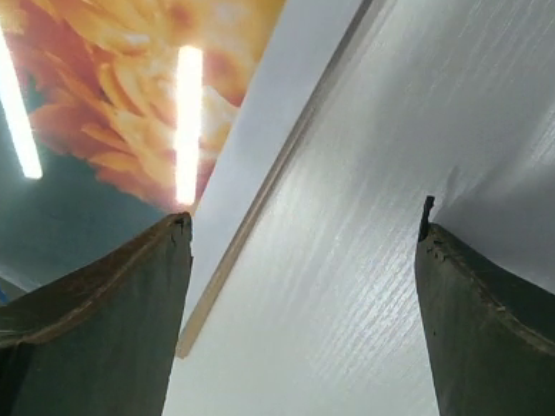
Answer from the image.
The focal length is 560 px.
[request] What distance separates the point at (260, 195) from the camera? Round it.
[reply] about 19 centimetres
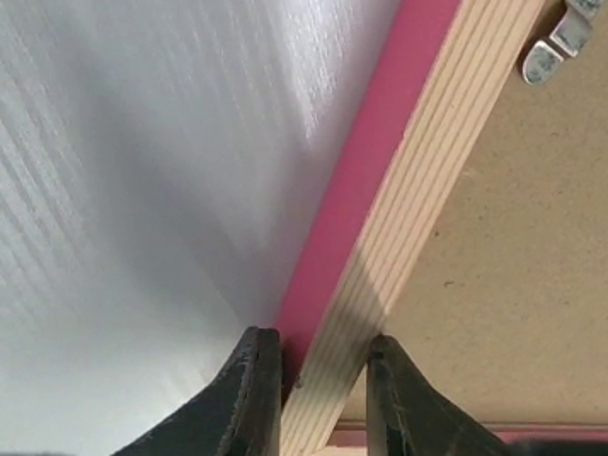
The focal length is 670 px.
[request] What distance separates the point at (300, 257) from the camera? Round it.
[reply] about 14 centimetres
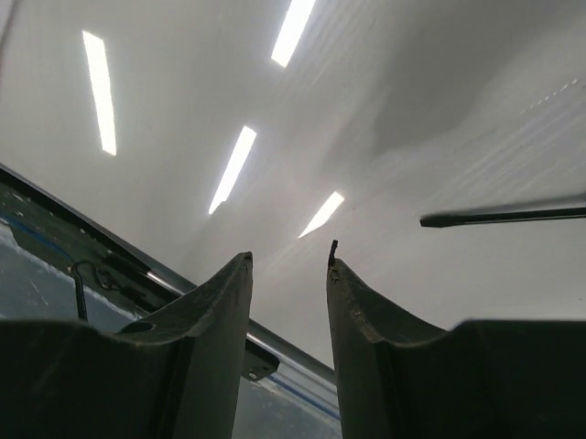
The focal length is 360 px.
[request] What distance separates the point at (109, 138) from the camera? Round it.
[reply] about 23 centimetres
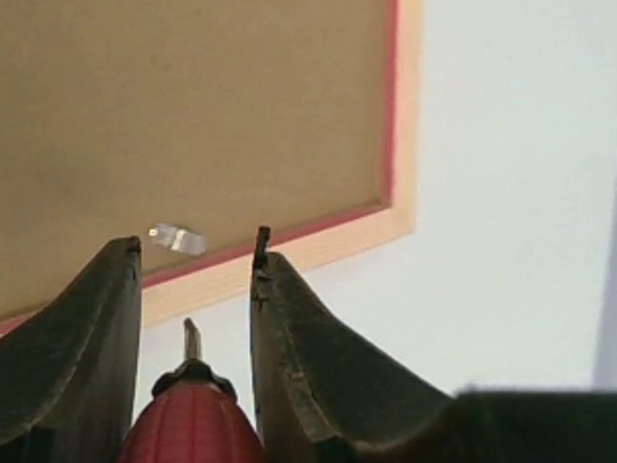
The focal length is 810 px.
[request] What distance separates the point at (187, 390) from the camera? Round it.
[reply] about 11 centimetres
